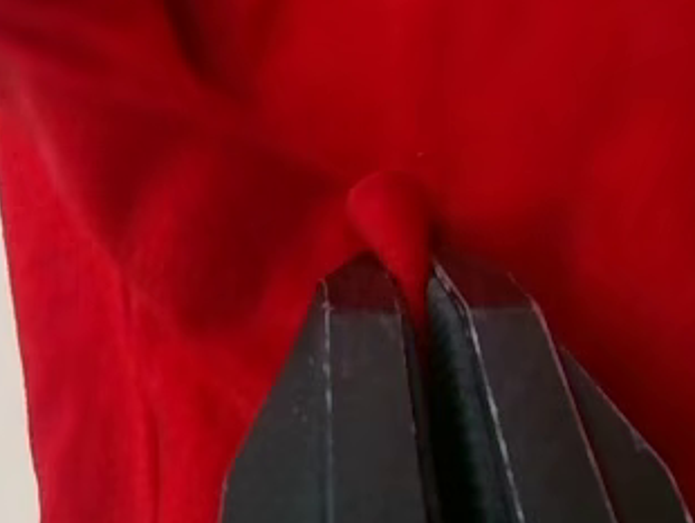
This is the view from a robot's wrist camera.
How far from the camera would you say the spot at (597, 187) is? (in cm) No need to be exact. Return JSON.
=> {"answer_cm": 9}
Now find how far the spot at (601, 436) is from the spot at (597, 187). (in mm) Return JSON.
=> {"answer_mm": 33}
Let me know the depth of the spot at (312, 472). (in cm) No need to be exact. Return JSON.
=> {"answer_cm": 6}
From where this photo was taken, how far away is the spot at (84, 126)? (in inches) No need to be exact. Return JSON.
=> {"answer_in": 5}
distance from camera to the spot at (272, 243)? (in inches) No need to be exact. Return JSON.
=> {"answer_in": 4}
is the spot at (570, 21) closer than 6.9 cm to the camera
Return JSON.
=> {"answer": false}
